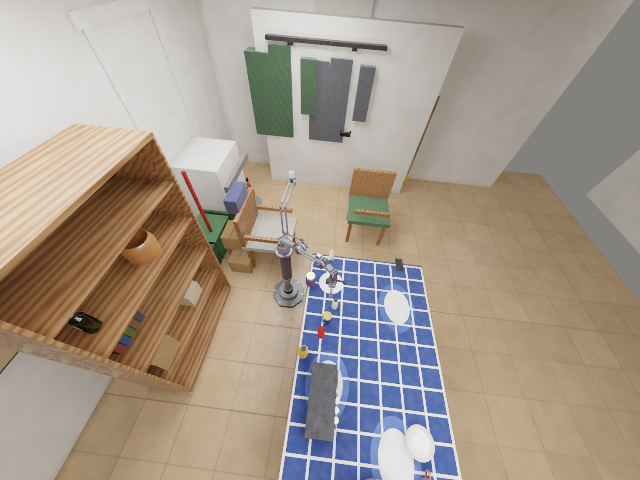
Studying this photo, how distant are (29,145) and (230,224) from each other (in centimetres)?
163.0

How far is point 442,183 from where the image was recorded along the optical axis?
14.556 ft

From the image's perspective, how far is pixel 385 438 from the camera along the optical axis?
1508 millimetres

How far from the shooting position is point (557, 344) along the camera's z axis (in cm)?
269.1

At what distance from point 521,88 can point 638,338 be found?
3.368 metres

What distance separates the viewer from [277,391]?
2276 millimetres

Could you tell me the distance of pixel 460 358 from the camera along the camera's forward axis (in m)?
2.545

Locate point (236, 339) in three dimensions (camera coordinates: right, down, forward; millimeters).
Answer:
(-892, 1063, 2549)

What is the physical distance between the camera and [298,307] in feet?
9.202

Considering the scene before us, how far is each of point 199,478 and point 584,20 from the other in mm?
5882

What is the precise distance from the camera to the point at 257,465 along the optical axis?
6.404 ft

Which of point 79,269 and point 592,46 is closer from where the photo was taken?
point 79,269

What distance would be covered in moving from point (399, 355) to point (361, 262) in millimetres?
864

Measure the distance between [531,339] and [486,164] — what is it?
2.836m

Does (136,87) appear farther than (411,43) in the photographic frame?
No

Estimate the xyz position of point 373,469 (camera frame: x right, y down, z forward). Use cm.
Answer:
(31.9, 136.9, 142.2)

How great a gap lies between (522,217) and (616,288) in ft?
4.654

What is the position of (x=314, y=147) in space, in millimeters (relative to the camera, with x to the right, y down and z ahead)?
(-85, -1424, 3672)

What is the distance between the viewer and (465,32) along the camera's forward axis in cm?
283.6

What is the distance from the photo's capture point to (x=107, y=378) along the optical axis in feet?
7.291

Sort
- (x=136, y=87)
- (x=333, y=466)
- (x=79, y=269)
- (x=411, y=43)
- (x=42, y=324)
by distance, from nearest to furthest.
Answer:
(x=42, y=324) → (x=79, y=269) → (x=333, y=466) → (x=136, y=87) → (x=411, y=43)

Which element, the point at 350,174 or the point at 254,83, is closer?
the point at 254,83

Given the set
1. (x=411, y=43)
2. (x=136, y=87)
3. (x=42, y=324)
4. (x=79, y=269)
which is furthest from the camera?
(x=411, y=43)
